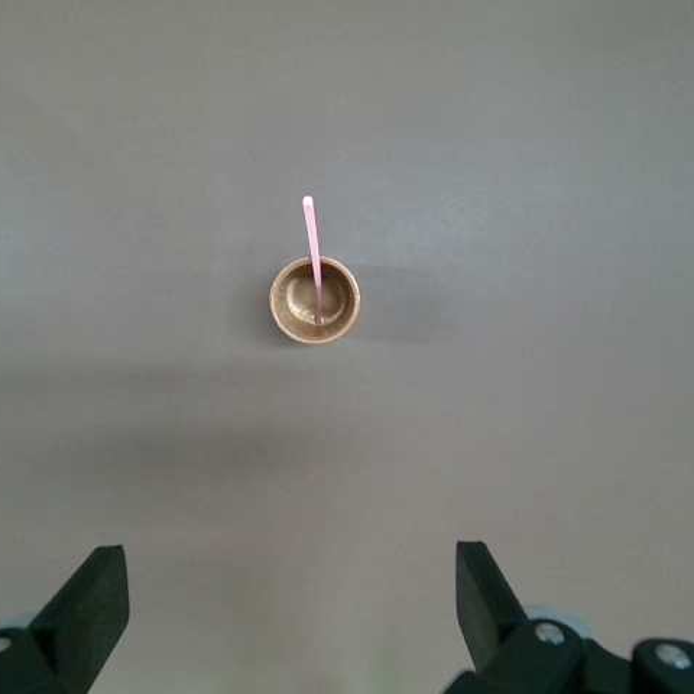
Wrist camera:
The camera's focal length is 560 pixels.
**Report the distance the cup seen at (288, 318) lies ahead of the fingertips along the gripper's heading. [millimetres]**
407

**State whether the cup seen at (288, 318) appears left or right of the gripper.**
left

